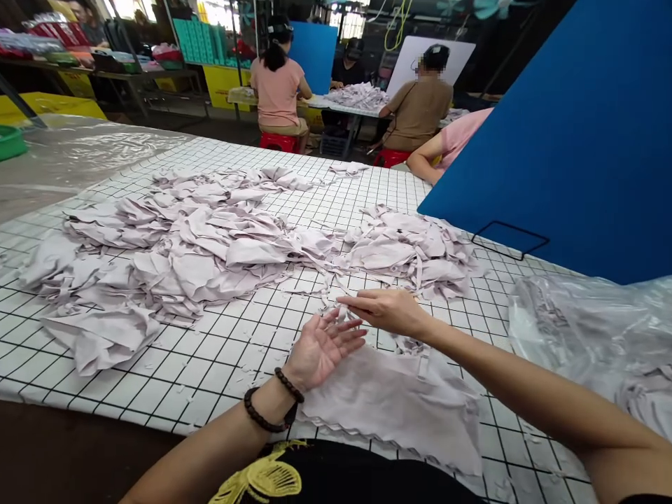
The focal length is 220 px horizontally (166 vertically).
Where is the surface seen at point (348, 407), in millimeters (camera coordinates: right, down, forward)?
(17, 308, 328)

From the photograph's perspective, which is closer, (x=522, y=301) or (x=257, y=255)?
(x=257, y=255)

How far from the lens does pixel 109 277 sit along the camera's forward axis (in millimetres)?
373

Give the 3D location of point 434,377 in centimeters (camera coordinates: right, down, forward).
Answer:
(16.0, 27.5, 37.9)

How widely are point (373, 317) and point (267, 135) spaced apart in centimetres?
226.1

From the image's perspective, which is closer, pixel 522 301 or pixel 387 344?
pixel 387 344

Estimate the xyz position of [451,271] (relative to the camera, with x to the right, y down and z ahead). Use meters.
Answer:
(0.266, 0.061, 0.548)

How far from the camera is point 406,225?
0.645m

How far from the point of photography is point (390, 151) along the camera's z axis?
82.06 inches

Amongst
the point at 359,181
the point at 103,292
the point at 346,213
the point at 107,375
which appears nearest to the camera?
the point at 107,375

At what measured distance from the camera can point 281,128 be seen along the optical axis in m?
1.806

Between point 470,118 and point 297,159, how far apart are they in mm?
720

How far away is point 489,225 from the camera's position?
723mm

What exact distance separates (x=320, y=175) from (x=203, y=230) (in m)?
0.626

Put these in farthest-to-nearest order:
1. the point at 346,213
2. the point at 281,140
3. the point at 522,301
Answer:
1. the point at 281,140
2. the point at 346,213
3. the point at 522,301

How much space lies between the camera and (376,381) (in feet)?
1.178

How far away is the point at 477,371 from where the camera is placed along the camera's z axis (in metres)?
0.290

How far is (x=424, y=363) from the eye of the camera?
393mm

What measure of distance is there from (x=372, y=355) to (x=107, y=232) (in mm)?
654

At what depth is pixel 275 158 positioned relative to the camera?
966 mm

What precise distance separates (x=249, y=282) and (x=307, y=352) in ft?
0.750

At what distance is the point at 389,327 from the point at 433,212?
1.921 feet
